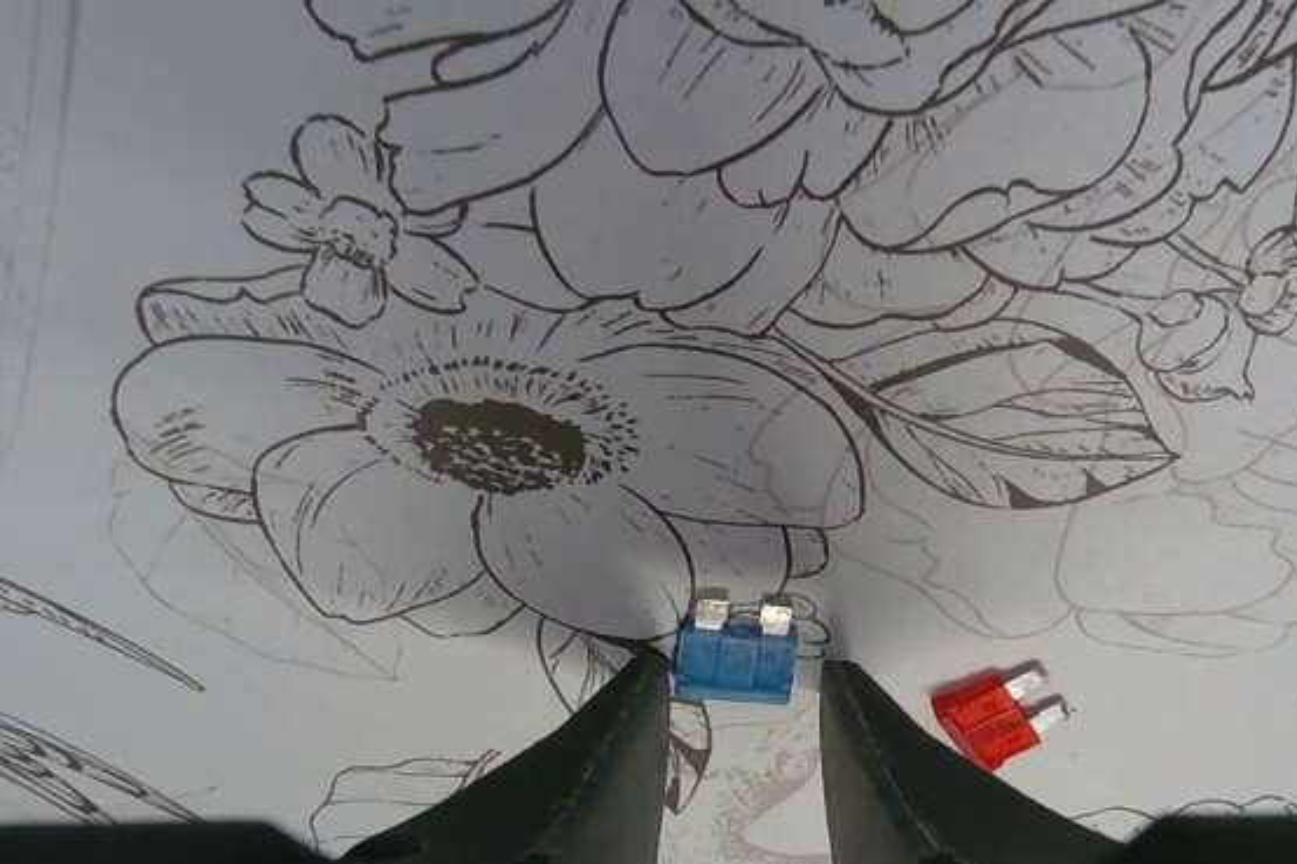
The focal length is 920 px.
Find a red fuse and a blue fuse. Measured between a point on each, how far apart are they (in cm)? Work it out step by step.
Red fuse: at (1000, 715), depth ≈ 15.6 cm
Blue fuse: at (740, 654), depth ≈ 14.6 cm
Offset in the image plane ≈ 4.5 cm
Depth offset = 15.6 - 14.6 = 1.0 cm
Total distance = √(offset in the image plane² + depth offset²) = √(4.5² + 1.0²) = 4.6 cm
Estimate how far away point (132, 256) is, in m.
0.11
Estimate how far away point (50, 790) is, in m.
0.17
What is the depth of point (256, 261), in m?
0.11
